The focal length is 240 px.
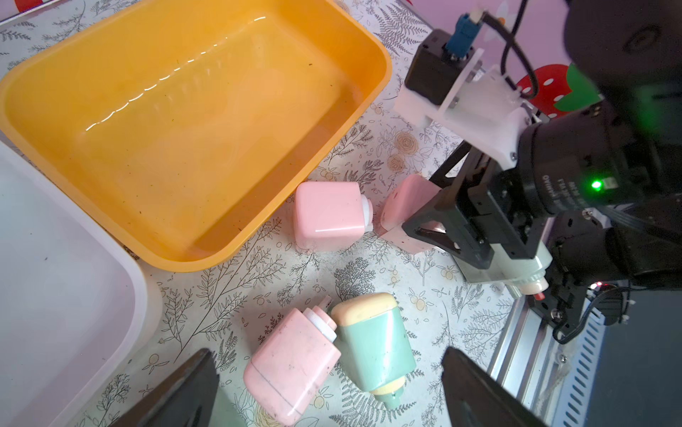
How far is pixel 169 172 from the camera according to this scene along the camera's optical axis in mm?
274

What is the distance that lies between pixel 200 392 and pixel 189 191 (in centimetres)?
23.8

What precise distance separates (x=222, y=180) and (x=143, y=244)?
0.110 m

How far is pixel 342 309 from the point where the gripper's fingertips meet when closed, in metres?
0.112

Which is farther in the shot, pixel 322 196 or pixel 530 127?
pixel 322 196

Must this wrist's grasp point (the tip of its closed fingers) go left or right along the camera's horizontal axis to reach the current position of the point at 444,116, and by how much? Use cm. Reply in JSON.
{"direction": "right", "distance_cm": 7.6}

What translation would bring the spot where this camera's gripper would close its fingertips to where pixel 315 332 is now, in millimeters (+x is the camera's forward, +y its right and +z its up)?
(92, -13, -32)

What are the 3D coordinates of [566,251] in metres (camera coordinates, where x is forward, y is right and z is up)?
(0.329, 0.326, -0.039)

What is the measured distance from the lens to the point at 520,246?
16.4 cm

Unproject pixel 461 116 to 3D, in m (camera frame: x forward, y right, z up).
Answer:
(0.157, 0.086, 0.064)

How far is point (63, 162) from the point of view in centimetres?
23.9

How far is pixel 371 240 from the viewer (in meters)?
0.300

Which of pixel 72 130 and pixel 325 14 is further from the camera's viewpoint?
pixel 325 14

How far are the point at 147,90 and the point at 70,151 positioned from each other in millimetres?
103

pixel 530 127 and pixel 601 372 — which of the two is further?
pixel 601 372

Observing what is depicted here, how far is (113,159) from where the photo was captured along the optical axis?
0.870 feet

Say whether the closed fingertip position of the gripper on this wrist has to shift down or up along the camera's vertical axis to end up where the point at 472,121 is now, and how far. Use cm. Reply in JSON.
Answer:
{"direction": "up", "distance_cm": 11.1}

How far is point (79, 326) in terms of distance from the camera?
221 mm

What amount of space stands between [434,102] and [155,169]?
0.294m

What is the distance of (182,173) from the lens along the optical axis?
0.276 meters

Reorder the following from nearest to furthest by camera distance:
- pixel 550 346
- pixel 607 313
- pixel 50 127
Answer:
pixel 50 127, pixel 550 346, pixel 607 313

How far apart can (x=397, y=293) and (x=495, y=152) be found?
0.185 meters

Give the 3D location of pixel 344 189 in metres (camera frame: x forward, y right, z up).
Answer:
(0.230, 0.012, 0.028)

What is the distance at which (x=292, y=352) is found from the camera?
17.9 cm

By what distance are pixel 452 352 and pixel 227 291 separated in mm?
227

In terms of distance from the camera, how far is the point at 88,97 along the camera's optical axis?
0.818ft

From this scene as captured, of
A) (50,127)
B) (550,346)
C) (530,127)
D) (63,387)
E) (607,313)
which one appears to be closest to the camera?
(530,127)
